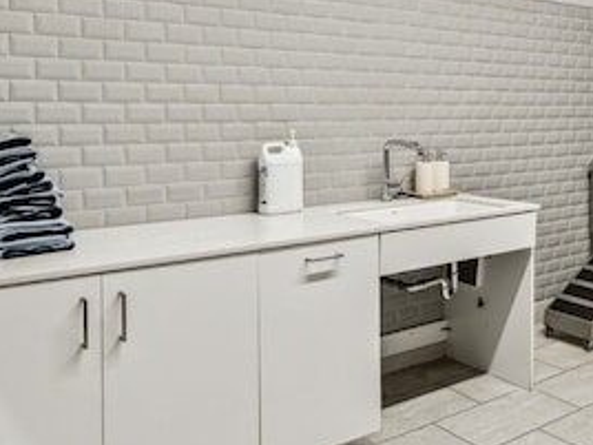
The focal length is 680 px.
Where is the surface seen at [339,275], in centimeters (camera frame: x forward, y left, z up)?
(268, -18, -20)

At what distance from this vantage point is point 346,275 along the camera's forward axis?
2701 millimetres

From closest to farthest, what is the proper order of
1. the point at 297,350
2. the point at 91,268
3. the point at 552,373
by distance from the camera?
the point at 91,268
the point at 297,350
the point at 552,373

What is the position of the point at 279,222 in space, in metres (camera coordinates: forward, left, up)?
(2.89, 0.06, 0.01)

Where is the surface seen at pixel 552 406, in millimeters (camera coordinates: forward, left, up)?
(3240, -1225, -866)

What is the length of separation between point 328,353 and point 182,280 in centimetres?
68

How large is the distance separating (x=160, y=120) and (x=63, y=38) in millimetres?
488

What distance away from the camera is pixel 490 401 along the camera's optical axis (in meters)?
3.33

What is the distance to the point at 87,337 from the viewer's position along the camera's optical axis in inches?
87.2

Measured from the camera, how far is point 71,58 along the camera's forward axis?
2.68 m

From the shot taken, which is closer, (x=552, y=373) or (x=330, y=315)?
(x=330, y=315)

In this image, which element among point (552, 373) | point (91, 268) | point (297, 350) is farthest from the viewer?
point (552, 373)

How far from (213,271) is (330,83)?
52.1 inches

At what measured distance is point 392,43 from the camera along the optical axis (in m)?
3.49

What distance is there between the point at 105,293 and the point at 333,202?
1.46 meters

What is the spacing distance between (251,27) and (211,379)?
1529 mm

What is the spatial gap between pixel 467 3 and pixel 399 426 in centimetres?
231

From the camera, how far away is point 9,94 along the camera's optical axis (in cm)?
259

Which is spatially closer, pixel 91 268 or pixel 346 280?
pixel 91 268

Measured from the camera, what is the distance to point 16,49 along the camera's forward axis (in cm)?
258

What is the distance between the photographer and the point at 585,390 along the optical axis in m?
3.39

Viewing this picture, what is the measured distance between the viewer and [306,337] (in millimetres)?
2634

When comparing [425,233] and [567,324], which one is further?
[567,324]
